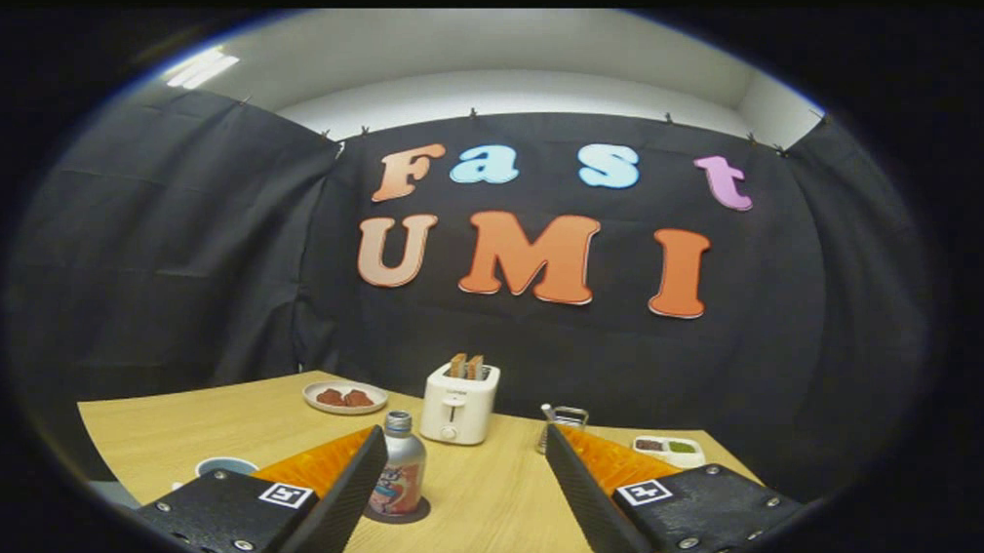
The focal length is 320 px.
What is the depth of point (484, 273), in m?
0.90
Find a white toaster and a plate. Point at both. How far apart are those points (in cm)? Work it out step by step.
White toaster: pixel (459, 398), depth ≈ 58.4 cm
Plate: pixel (342, 386), depth ≈ 85.1 cm
Difference in the image plane ≈ 33.6 cm
Depth difference = 85.1 - 58.4 = 26.7 cm
Total distance = √(difference in the image plane² + depth difference²) = √(33.6² + 26.7²) = 42.9 cm
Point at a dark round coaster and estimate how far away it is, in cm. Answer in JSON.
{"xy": [420, 513], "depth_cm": 35.4}
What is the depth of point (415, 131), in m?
1.01
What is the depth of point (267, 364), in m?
0.95
